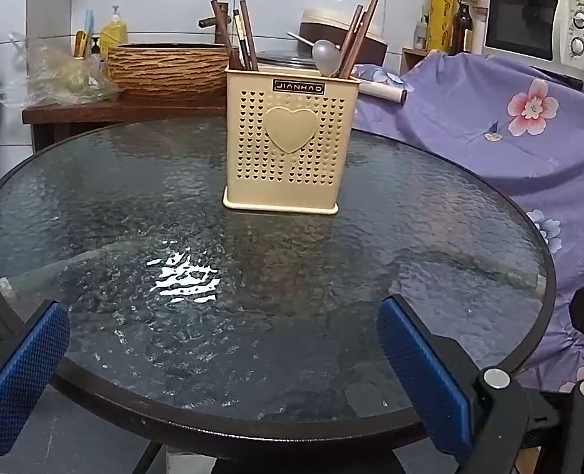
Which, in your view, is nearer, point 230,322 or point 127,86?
point 230,322

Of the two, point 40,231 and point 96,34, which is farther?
point 96,34

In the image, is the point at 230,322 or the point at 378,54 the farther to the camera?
the point at 378,54

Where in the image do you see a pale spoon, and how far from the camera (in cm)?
(327, 57), 39.2 cm

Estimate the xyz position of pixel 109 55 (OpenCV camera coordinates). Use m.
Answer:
(-0.479, -0.486, 0.864)

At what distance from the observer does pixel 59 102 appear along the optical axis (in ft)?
2.690

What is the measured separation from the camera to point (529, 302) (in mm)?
337

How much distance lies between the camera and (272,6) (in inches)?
47.38

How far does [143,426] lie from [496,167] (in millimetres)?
873

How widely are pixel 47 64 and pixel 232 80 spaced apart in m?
0.764

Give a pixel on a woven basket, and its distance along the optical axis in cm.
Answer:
[169,69], 85.2 cm

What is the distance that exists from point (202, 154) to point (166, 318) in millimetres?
378

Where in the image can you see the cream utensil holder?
[291, 148]

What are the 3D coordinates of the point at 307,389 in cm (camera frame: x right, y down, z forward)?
(1.3, 9.7, 23.2)

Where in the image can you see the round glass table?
(163, 332)

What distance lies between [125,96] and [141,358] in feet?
2.947

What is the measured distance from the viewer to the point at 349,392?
0.233 metres

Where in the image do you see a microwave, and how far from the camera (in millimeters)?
(536,29), 841 millimeters

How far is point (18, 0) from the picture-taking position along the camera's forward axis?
65.8 centimetres

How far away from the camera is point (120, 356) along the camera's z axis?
0.228 m

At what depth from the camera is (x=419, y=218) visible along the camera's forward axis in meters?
0.474

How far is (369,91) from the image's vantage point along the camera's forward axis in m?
0.949
